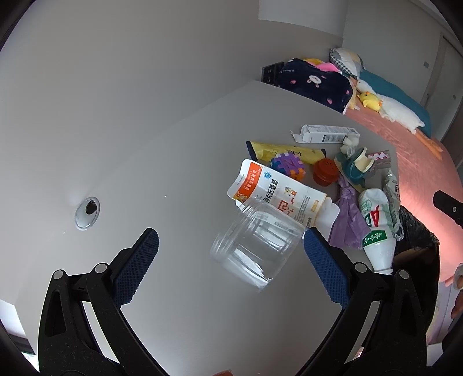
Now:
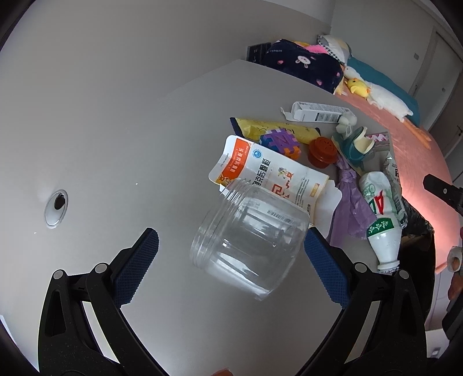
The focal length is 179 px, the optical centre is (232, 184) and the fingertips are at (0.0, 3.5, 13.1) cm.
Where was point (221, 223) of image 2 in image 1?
[236, 230]
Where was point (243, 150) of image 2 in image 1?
[256, 171]
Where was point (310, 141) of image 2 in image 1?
[315, 162]
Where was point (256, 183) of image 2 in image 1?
[266, 199]
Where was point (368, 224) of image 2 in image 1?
[363, 236]
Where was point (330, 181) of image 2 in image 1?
[327, 199]
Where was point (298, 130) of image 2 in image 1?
[305, 152]
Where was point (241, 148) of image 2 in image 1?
[254, 170]
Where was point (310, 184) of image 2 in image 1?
[311, 201]
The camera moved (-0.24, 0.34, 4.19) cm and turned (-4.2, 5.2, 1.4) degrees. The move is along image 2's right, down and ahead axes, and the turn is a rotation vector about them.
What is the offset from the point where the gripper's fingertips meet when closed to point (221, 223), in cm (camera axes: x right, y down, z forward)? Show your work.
Same point in image 1: (236, 230)
Lens distortion: small
Corrected for the turn = (236, 230) rotated by (4.2, -5.2, -1.4) degrees = (221, 216)
Parallax in y = 216 - 223 = -7 px, too small to triangulate
Depth by eye ≈ 12.1 cm
Right of the camera = (x - centre x) × depth / focal length = (221 - 232) × 12.1 / 179 = -0.7 cm
Down from the camera = (y - centre y) × depth / focal length = (223 - 184) × 12.1 / 179 = 2.6 cm
From the fingertips = (right, down, depth) - fingertips = (-0.7, 2.6, 12.1) - (0.0, 3.5, 13.1) = (-0.7, -0.9, -1.0) cm
Between the fingers? yes
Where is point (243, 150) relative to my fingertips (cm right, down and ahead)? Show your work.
Same point in image 1: (256, 171)
Lens distortion: small
Corrected for the turn = (256, 171) rotated by (4.2, -5.2, -1.4) degrees = (239, 157)
Parallax in y = 157 - 150 = 7 px, too small to triangulate
Depth by eye ≈ 19.4 cm
Right of the camera = (x - centre x) × depth / focal length = (243 - 232) × 19.4 / 179 = 1.2 cm
Down from the camera = (y - centre y) × depth / focal length = (150 - 184) × 19.4 / 179 = -3.7 cm
From the fingertips = (right, down, depth) - fingertips = (1.2, -3.7, 19.4) - (0.0, 3.5, 13.1) = (1.2, -7.2, 6.3) cm
Between the fingers? no
